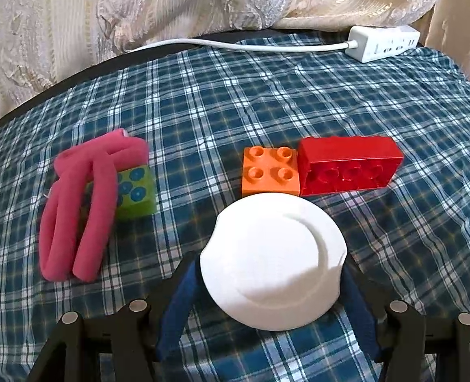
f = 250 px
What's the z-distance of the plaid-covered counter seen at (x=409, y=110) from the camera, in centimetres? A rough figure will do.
20 cm, roughly.
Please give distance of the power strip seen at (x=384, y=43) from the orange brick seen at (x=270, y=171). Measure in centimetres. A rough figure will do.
28 cm
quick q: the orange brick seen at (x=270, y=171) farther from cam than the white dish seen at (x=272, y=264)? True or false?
True.
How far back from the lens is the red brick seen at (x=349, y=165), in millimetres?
Depth: 128 mm.
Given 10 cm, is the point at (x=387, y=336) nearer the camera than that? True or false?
True.
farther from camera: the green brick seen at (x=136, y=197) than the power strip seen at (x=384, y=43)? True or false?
False.
